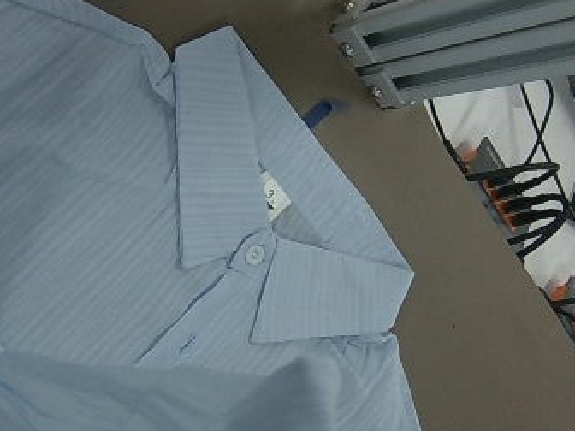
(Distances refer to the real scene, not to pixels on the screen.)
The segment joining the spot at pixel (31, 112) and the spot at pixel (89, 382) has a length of 14 cm.
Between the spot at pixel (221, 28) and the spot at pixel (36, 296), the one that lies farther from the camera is the spot at pixel (221, 28).
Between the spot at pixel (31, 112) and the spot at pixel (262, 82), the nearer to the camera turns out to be the spot at pixel (31, 112).
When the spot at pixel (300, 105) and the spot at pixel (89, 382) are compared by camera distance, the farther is the spot at pixel (300, 105).
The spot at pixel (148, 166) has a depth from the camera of 43 cm.
